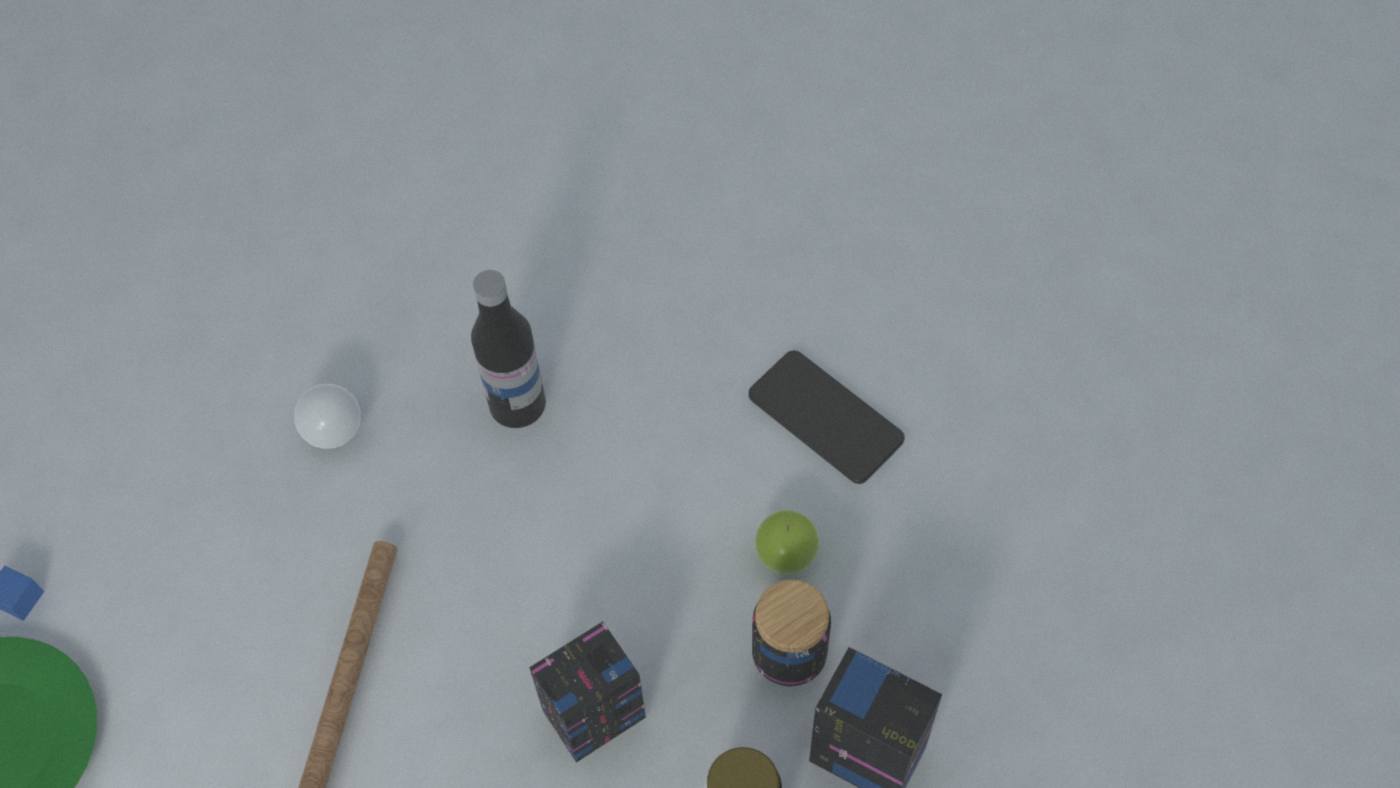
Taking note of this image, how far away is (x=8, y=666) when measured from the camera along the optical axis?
5.402 feet

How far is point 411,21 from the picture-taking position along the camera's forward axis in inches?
80.75

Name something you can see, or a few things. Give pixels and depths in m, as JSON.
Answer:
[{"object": "box", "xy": [589, 691], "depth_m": 1.506}, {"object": "phone", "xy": [826, 416], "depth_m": 1.764}]

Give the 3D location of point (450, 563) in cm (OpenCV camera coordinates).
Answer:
(-24.9, 16.9, 170.1)

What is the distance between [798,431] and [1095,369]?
32.4 centimetres

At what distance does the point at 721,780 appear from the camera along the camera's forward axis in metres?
1.470

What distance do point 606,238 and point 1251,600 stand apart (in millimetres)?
778

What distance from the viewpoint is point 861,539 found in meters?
1.704

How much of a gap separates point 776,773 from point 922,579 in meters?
0.297

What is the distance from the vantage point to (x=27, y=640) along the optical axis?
1654 mm

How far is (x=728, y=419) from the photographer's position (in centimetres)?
177.5

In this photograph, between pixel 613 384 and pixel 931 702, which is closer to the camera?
pixel 931 702

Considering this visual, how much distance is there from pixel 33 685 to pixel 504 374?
21.35 inches

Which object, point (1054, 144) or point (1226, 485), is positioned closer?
point (1226, 485)

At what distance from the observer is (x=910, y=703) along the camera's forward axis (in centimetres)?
146.1

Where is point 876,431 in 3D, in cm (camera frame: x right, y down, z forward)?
(18.2, 3.9, 175.5)

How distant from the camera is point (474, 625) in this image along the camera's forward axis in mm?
1668

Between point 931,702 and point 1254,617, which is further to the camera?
point 1254,617
